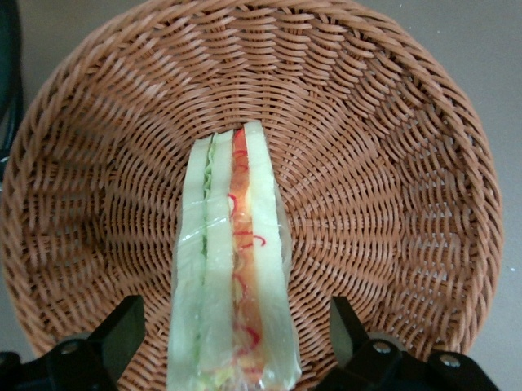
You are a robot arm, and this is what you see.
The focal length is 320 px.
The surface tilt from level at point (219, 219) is 40 deg.
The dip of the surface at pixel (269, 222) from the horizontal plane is 39 deg.
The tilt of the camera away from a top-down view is 4 deg.
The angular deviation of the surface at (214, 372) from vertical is 74 deg.
